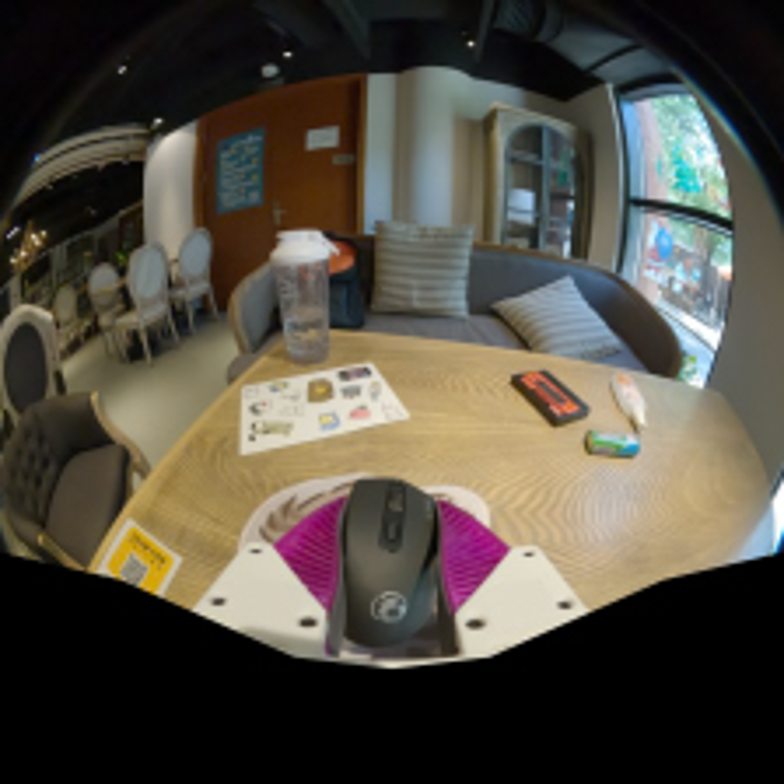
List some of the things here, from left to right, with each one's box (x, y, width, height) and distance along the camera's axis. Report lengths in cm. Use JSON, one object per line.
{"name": "white chair", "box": [116, 242, 62, 122], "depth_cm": 171.7}
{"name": "white chair", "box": [168, 228, 49, 104], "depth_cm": 231.0}
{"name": "gray sofa", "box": [228, 234, 454, 148], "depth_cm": 98.0}
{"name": "white sticker sheet", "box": [238, 364, 172, 91], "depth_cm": 43.4}
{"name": "clear plastic bottle", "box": [270, 231, 66, 133], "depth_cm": 39.9}
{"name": "black backpack", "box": [329, 238, 35, 91], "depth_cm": 117.2}
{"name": "striped cushion", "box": [371, 220, 101, 95], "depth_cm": 124.5}
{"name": "striped cushion", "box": [490, 276, 133, 84], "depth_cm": 108.7}
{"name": "green battery", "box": [584, 430, 56, 28], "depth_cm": 31.9}
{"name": "white plastic tube", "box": [612, 371, 36, 59], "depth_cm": 42.5}

